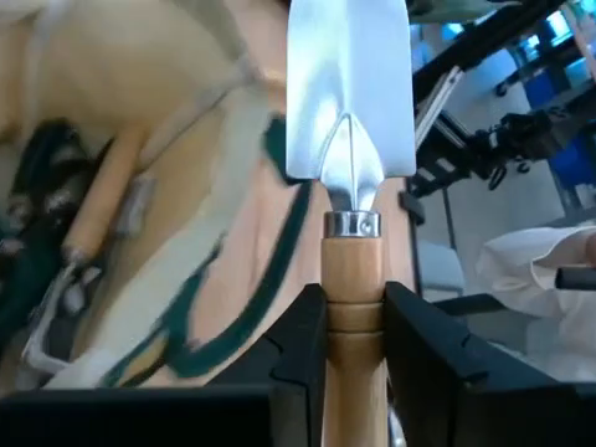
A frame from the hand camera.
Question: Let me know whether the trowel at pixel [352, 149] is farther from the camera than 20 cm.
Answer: No

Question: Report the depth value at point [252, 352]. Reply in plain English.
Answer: Approximately 6.8 cm.

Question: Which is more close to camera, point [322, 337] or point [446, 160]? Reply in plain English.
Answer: Point [322, 337] is closest.

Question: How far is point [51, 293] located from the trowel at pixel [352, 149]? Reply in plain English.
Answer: Best guess: 18.3 cm.

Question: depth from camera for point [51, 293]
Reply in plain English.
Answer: It's roughly 20.6 cm from the lens.

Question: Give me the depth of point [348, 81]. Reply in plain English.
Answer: 10.0 cm or so.

